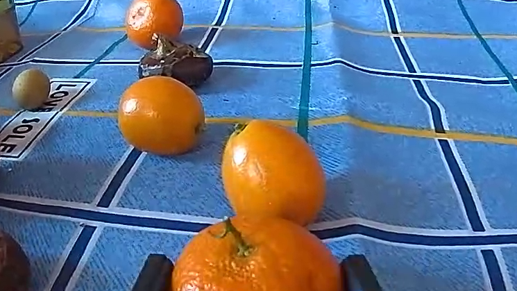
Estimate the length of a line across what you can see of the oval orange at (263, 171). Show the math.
True size ≈ 3.6 cm
Edge pixels: (221, 168), (324, 177)
Size in pixels = √((324 − 221)² + (177 − 168)²) = 103 px
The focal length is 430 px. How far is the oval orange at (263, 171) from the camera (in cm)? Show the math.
Distance from the camera = focal length × true size / size in pixels = 430 × 3.6 / 103 = 15.0 cm
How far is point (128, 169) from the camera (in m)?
0.188
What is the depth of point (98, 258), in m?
0.144
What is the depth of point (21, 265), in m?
0.121
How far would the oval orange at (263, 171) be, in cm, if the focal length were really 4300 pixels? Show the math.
Distance from the camera = focal length × true size / size in pixels = 4300 × 3.6 / 103 = 150.3 cm
